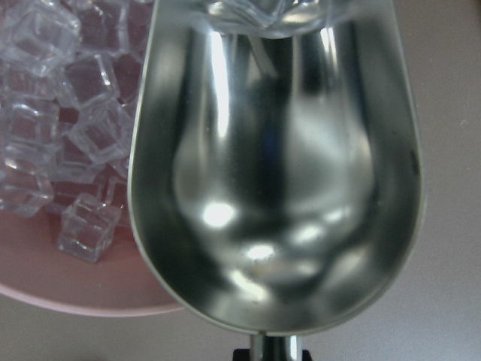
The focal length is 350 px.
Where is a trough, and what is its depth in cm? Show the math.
Position in the image: (274, 187)
Opposite edges: (129, 180), (422, 180)
Apparent size = 422 - 129 = 293 px
Real size ≈ 11.0 cm
Depth = focal length · real size / apparent size = 350 · 11.0 / 293 = 13.1 cm
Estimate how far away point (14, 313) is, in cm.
23.2
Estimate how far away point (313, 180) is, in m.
0.134
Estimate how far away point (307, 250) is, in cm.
12.9
